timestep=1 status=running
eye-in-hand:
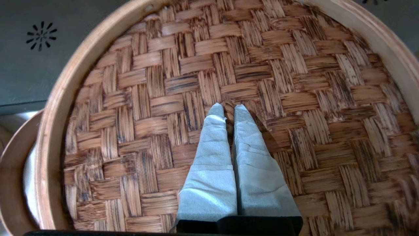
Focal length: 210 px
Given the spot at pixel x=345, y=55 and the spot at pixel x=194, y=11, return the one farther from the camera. My answer is the spot at pixel x=194, y=11.
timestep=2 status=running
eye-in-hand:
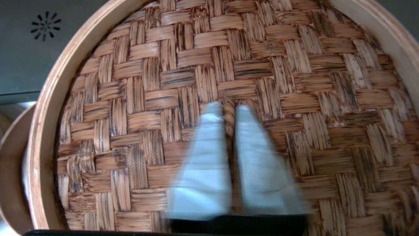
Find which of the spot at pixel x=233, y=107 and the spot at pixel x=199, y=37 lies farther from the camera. The spot at pixel x=199, y=37, by depth.
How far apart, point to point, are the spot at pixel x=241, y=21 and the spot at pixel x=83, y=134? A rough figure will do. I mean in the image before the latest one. The distance is about 16 centimeters.
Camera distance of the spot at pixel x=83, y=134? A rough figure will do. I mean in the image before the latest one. The depth is 17 centimeters.
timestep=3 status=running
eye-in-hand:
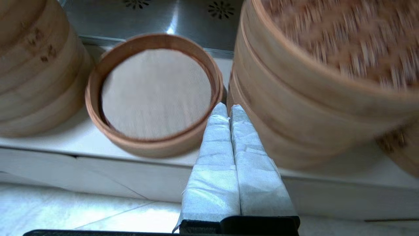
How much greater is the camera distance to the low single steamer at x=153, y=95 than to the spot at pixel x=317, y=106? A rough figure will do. It's 21 centimeters deeper.
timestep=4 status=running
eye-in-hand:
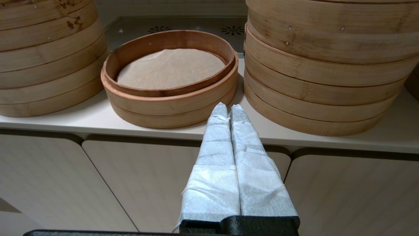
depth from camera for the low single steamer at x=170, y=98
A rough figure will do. Its depth is about 35 centimeters.
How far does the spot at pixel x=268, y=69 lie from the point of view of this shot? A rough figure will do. Roughly 33 centimeters.
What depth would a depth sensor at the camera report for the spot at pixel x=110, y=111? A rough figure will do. Depth: 43 centimeters.
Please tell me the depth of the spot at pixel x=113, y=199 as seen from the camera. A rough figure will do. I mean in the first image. Somewhere near 15 centimeters.
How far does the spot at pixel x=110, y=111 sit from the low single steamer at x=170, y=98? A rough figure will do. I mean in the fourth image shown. 16 centimeters
